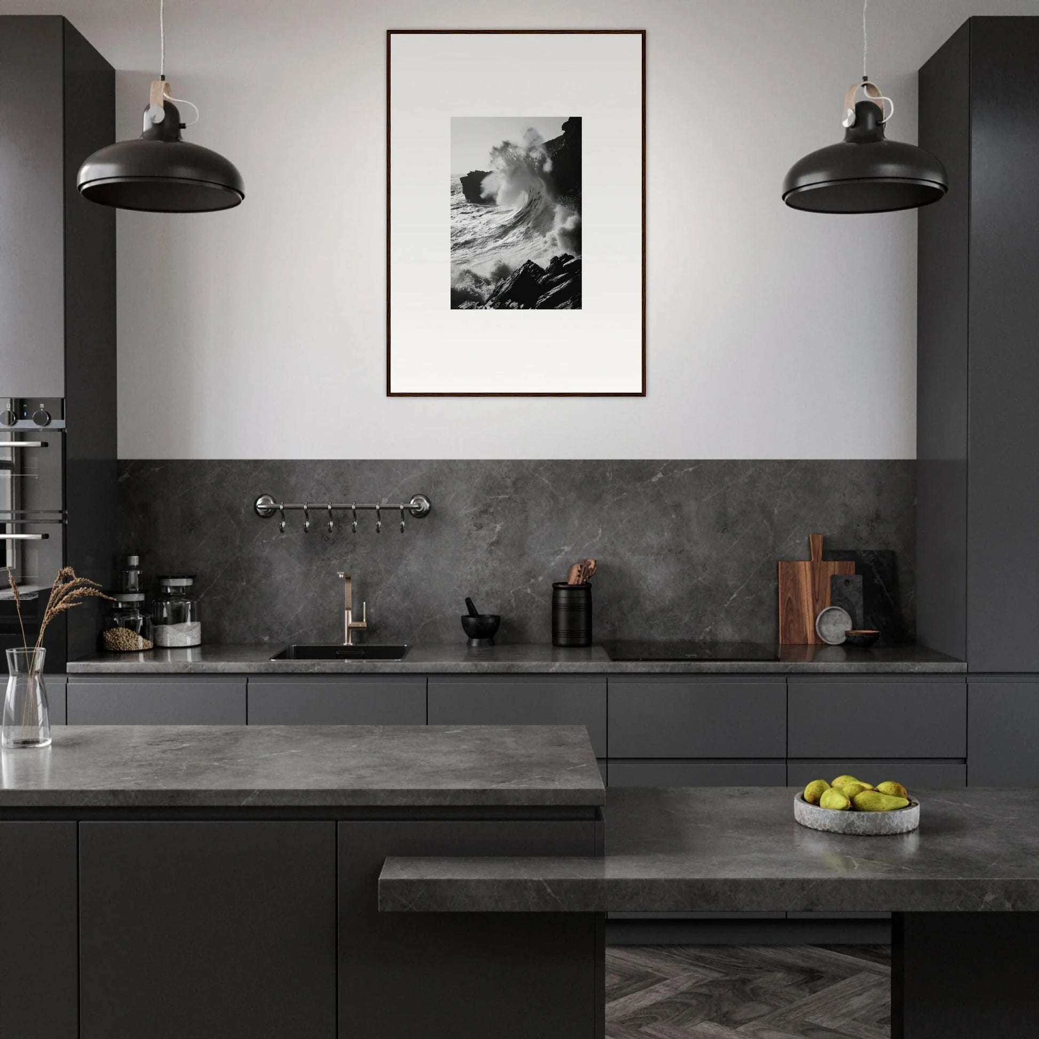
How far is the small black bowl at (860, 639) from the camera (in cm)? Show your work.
Edge pixels: (845, 637), (879, 639)
Real span: about 14.1 cm
Span in pixels = sqrt((879 - 845)^2 + (639 - 637)^2) = 34 px
Focal length: about 1060 px
Distance = focal length * real span / span in pixels = 1060 * 14.1 / 34 = 439.6 cm
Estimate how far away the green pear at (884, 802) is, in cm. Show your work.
Edge pixels: (851, 800), (909, 801)
Real span: about 11.8 cm
Span in pixels = sqrt((909 - 851)^2 + (801 - 800)^2) = 58 px
Distance = focal length * real span / span in pixels = 1060 * 11.8 / 58 = 215.7 cm
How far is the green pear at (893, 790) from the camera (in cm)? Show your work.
Edge pixels: (876, 786), (907, 793)
Real span: about 6.8 cm
Span in pixels = sqrt((907 - 876)^2 + (793 - 786)^2) = 32 px
Distance = focal length * real span / span in pixels = 1060 * 6.8 / 32 = 225.2 cm
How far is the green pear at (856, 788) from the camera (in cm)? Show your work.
Edge pixels: (838, 777), (871, 791)
Real span: about 7.3 cm
Span in pixels = sqrt((871 - 838)^2 + (791 - 777)^2) = 36 px
Distance = focal length * real span / span in pixels = 1060 * 7.3 / 36 = 214.9 cm
